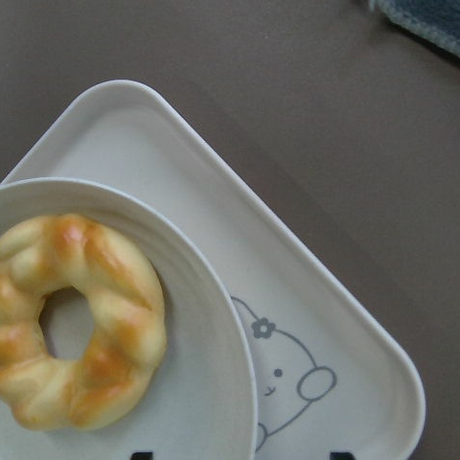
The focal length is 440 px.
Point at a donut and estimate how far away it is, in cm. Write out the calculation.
Location: (46, 254)
Opposite edges: (65, 215), (65, 425)
Span in the image = 425 - 215 = 210 px
Real span ≈ 9.6 cm
Depth = focal length · real span / span in the image = 440 · 9.6 / 210 = 20.1 cm
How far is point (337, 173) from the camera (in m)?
0.192
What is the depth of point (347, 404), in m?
0.184
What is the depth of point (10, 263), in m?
0.207
